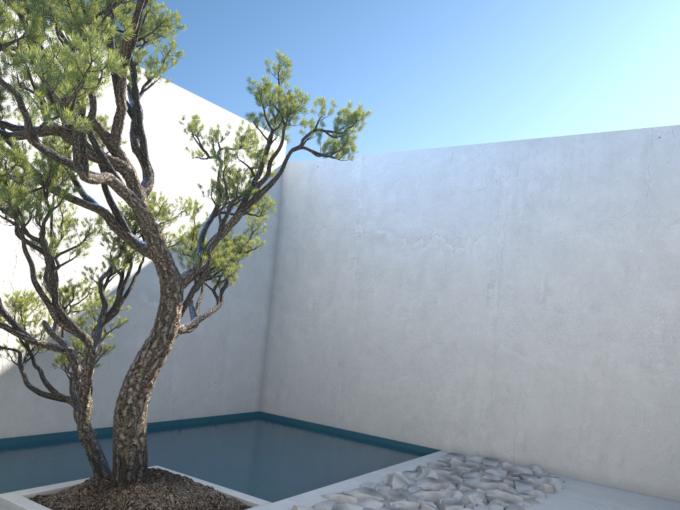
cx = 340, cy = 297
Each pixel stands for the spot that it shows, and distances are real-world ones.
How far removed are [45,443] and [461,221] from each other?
151 inches

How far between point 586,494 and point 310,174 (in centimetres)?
402

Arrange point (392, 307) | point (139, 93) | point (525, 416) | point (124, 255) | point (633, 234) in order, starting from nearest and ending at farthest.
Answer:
point (139, 93)
point (124, 255)
point (633, 234)
point (525, 416)
point (392, 307)

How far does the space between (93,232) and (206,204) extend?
8.29 feet

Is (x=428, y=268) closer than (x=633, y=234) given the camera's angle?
No

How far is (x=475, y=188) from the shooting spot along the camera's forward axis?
17.2 feet

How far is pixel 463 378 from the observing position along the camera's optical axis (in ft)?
16.9

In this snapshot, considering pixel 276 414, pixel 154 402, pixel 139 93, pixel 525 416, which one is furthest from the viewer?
pixel 276 414

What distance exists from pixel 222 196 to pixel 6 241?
1.69 meters

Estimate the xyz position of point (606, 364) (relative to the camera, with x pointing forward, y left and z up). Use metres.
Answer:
(4.53, -2.06, -0.52)

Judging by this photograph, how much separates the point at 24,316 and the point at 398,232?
3262 mm

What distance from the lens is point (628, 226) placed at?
4534mm

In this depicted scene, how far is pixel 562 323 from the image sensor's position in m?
4.74

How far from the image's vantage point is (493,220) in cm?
513

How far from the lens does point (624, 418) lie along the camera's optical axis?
4428 mm

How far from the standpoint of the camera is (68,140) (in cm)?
282

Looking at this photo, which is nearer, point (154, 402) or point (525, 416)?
point (525, 416)

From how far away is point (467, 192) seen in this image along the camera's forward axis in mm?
5287

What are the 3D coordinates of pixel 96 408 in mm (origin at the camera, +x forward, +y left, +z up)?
(4736, 1962, -891)

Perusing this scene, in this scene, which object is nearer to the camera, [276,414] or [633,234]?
[633,234]

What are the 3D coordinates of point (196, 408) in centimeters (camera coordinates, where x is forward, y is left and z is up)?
(563, 137, -107)

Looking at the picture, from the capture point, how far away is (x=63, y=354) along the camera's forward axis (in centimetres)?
367

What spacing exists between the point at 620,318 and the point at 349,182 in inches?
113
